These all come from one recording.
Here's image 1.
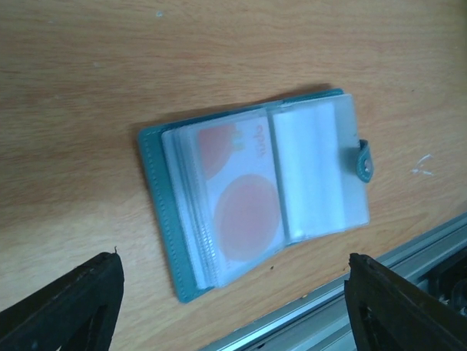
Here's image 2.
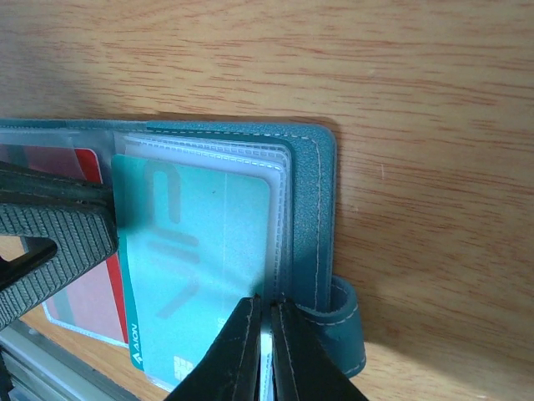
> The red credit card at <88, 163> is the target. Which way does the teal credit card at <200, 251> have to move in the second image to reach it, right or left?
Left.
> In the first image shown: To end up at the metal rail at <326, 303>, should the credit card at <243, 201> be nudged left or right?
Right.
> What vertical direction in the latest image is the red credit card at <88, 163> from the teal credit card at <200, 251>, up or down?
Up.
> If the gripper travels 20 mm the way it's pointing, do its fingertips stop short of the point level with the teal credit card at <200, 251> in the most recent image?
No.
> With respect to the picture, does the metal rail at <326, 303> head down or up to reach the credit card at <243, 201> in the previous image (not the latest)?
Up.
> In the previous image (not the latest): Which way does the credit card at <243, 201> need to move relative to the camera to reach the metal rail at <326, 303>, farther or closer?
Farther.
